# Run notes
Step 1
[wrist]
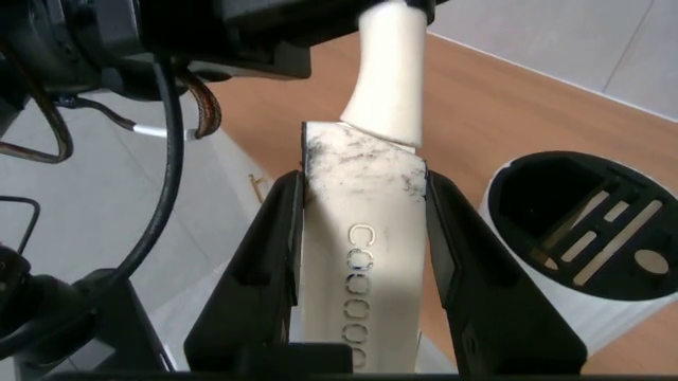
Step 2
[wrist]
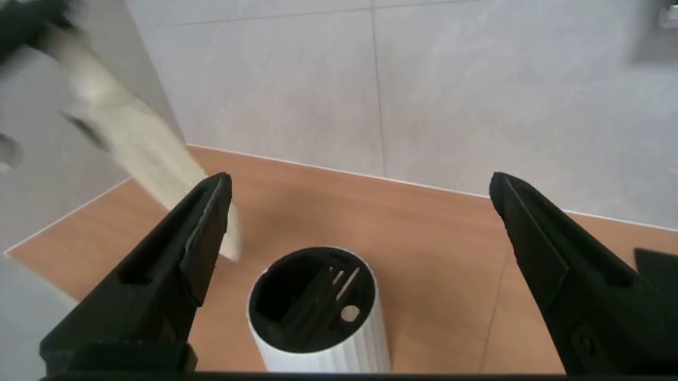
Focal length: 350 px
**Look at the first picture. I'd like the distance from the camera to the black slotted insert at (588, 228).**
28.2 cm.

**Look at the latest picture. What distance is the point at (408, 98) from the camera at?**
74.0 cm.

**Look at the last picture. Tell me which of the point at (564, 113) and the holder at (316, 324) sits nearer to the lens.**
The holder at (316, 324).

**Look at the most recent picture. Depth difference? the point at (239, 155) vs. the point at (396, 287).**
50.3 cm.

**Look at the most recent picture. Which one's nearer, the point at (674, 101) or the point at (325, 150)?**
The point at (674, 101).

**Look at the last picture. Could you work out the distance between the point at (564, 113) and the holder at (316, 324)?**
56.1 cm.

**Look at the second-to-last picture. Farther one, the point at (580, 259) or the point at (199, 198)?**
The point at (199, 198).

